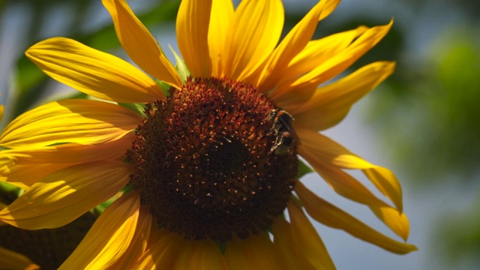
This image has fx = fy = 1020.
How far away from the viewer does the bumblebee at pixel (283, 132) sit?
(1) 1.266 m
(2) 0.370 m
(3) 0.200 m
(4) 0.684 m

(2) 0.370 m

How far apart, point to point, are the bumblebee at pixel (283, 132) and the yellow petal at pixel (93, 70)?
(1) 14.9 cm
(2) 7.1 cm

(2) 7.1 cm

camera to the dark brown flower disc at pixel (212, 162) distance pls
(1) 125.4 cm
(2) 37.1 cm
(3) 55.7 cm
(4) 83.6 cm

(2) 37.1 cm

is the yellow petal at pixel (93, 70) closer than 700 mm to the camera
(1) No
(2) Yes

(2) Yes

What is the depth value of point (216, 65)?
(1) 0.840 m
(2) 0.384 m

(2) 0.384 m

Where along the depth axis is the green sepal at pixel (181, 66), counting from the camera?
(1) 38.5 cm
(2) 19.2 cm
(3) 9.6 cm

(1) 38.5 cm

